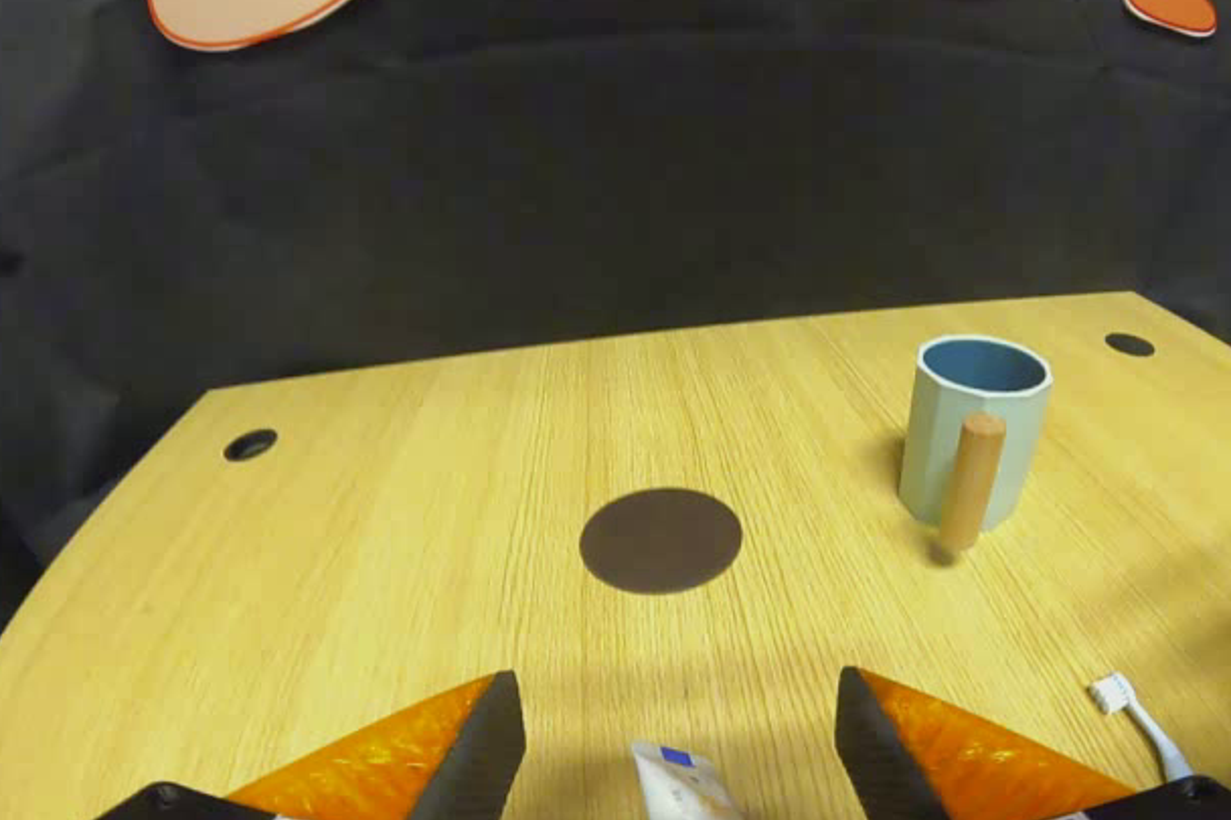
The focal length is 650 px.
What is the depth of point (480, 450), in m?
0.400
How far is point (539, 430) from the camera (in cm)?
41.5
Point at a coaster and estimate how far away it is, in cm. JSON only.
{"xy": [661, 541], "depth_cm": 31.6}
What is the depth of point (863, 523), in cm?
31.5
